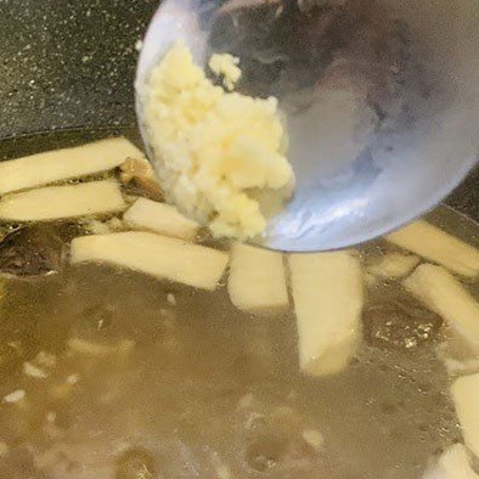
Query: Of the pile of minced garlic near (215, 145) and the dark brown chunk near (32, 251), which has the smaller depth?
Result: The pile of minced garlic.
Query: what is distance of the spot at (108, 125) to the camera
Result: 18.4 in.
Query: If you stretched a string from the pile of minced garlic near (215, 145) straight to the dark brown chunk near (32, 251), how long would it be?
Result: 3.9 in.
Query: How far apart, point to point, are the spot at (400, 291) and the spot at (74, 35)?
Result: 5.1 in.
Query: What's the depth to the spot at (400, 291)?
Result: 16.4 in.
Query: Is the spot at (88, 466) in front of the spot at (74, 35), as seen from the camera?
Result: Yes.
